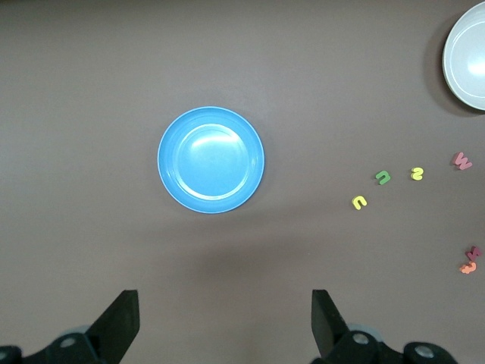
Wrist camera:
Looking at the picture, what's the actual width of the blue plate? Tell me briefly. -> Maybe 19.6 cm.
